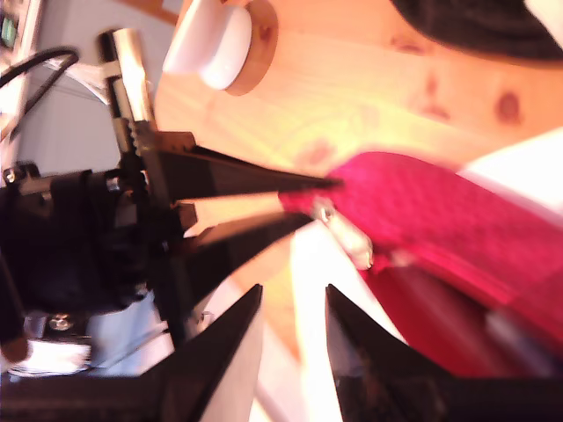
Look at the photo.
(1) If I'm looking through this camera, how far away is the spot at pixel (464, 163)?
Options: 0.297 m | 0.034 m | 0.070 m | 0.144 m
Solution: 0.297 m
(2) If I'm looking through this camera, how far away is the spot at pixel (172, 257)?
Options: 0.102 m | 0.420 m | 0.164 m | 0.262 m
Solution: 0.164 m
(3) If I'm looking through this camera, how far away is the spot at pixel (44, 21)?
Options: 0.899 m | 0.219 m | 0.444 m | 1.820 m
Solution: 1.820 m
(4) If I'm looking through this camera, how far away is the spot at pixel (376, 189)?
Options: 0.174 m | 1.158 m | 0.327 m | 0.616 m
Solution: 0.174 m
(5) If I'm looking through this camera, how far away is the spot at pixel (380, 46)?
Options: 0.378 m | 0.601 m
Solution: 0.378 m
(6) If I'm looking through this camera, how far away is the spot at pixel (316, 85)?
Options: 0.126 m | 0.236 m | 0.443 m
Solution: 0.443 m
